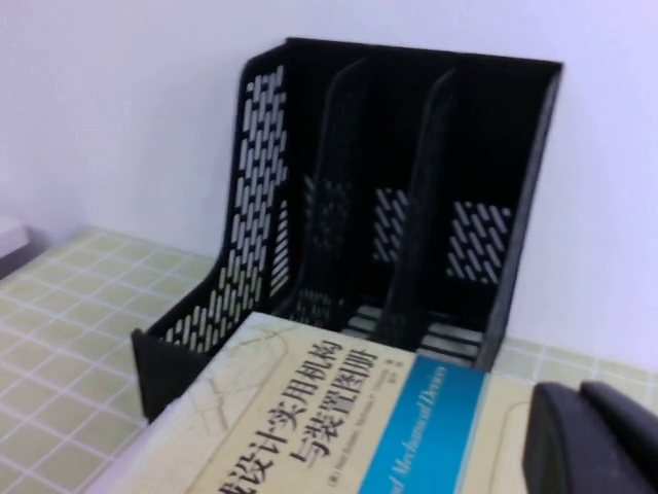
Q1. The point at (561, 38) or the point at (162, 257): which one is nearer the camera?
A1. The point at (561, 38)

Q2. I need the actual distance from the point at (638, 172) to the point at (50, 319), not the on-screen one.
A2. 22.5in

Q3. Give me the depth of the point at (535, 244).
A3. 23.0in

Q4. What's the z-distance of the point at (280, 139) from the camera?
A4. 24.2in

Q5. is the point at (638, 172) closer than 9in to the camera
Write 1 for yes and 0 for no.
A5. 0

